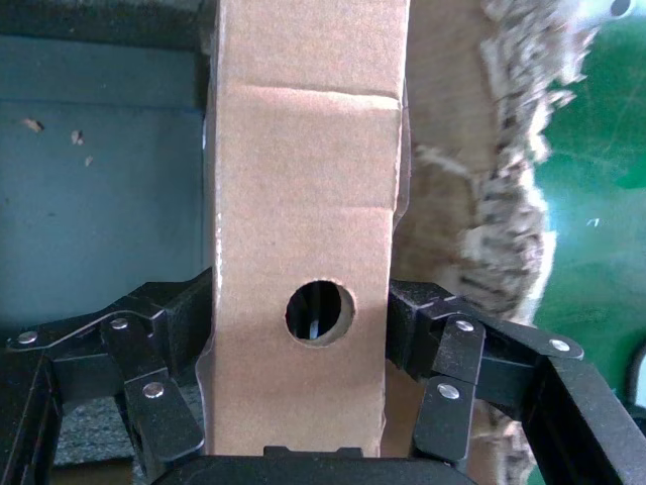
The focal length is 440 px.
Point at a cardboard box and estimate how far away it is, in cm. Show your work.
Location: (308, 56)
Edges: (214, 222), (391, 231)
Span in the image = √((391 − 214)² + (231 − 222)²) = 177 px
Actual span ≈ 5.0 cm
Distance from the camera = focal length × actual span / span in the image = 440 × 5.0 / 177 = 12.4 cm
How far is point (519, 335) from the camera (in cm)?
10.5
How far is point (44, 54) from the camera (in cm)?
29.0
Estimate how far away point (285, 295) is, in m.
0.124
